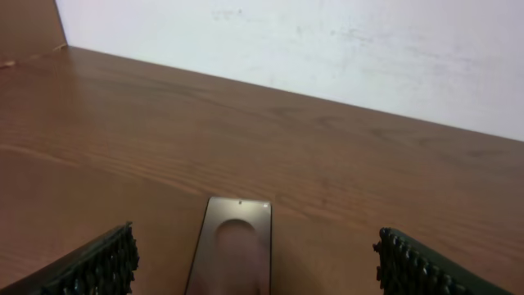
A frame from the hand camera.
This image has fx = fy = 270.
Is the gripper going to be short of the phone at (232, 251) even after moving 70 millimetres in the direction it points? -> yes
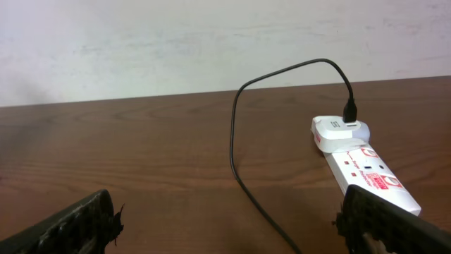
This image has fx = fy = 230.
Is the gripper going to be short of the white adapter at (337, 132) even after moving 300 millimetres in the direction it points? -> no
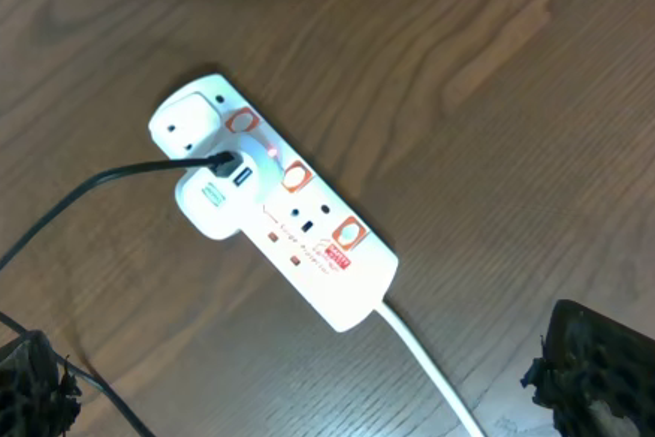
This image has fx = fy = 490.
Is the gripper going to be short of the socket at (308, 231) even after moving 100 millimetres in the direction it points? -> yes
